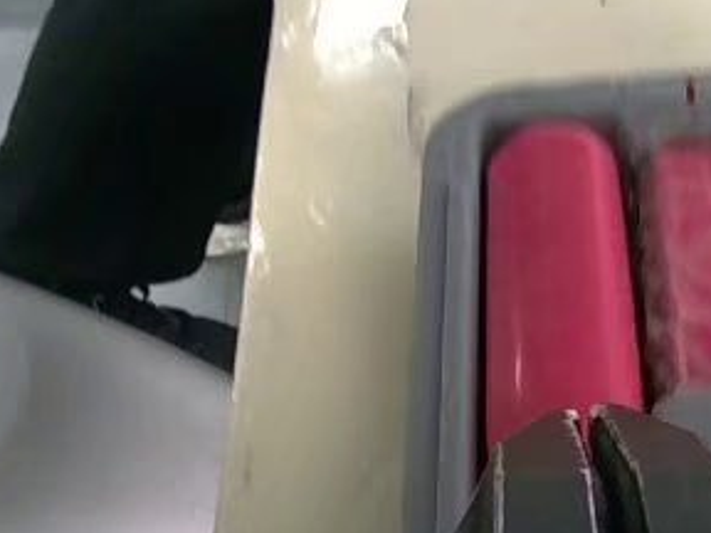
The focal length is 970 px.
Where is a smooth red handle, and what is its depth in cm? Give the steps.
Pixel: (561, 287)
Edge pixels: (485, 291), (633, 291)
Span in pixels = 633 - 485 = 148 px
Actual span ≈ 2.1 cm
Depth = focal length * actual span / span in pixels = 970 * 2.1 / 148 = 13.8 cm
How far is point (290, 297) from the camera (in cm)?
16.1
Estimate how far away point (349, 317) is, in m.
0.16
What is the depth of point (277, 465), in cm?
14.4
